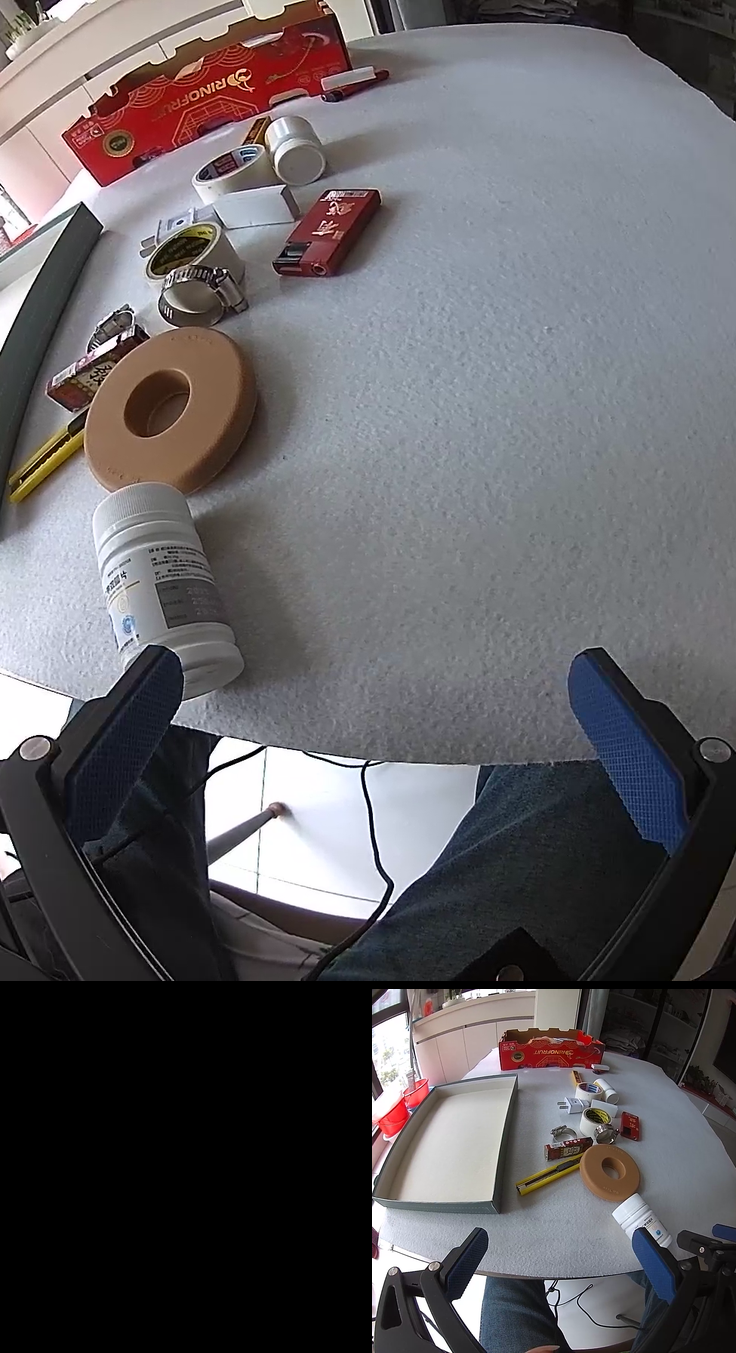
How far off is the yellow utility knife at pixel [547, 1175] from whoever took this picture? [centimetres]

21.7 centimetres

Please tell me the depth of pixel [705, 1180] as seen from the camera. [centimetres]

23.7 centimetres

Would pixel [664, 1224] be farther from the viewpoint than the grey tray at pixel [452, 1145]? (yes/no)

No

How far is pixel [482, 1274] from me, looking through this camera? [centimetres]

14.7 centimetres

Please determine how far apart the grey tray at pixel [452, 1145] and pixel [613, 1285] are. [centimetres]

81.6 centimetres

how far away is pixel [515, 1128] from the camera in this shot
[centimetres]

26.9 centimetres

Tell me if pixel [499, 1163] is nearer to the camera than 50 centimetres. (yes/no)

Yes

I wonder if pixel [668, 1083] is further away from the camera than pixel [613, 1285]. (yes/no)

No

